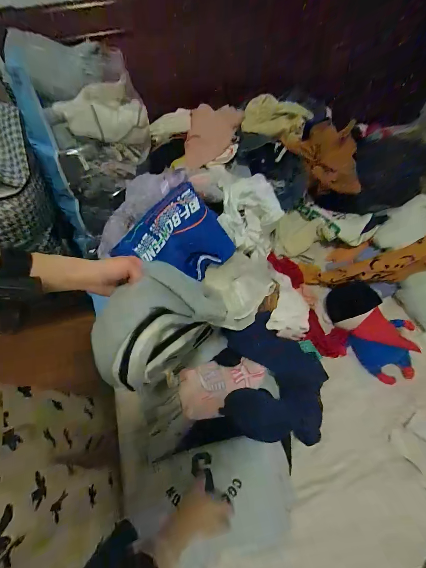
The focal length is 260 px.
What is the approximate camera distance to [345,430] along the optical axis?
713mm

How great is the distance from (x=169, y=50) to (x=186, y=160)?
318 mm

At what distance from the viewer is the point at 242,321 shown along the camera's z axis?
0.69 meters

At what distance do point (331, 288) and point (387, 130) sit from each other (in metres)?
0.54

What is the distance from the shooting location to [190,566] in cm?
56.9

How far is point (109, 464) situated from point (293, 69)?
1.24 metres

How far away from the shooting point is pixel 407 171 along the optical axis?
0.90 meters

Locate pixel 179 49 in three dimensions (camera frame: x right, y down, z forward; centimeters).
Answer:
(-8.7, -61.6, 68.2)

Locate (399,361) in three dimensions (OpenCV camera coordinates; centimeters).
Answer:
(53.9, 22.3, 75.1)

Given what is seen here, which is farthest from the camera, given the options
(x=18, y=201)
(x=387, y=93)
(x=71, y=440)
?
(x=387, y=93)

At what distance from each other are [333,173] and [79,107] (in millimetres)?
799

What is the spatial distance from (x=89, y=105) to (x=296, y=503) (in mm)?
1153

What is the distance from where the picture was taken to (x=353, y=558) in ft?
1.92

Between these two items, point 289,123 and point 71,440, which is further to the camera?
point 289,123

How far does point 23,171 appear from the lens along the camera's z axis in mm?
764

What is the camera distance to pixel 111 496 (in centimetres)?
56.7

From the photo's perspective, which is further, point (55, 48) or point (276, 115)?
point (276, 115)

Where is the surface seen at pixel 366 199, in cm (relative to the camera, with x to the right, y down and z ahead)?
(58.2, -32.2, 98.5)

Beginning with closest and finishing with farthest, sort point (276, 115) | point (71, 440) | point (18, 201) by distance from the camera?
point (71, 440) < point (18, 201) < point (276, 115)

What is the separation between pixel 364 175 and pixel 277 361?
0.75m

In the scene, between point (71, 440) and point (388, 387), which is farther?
point (388, 387)

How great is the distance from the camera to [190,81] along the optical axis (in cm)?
82.1

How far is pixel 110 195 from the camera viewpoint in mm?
829
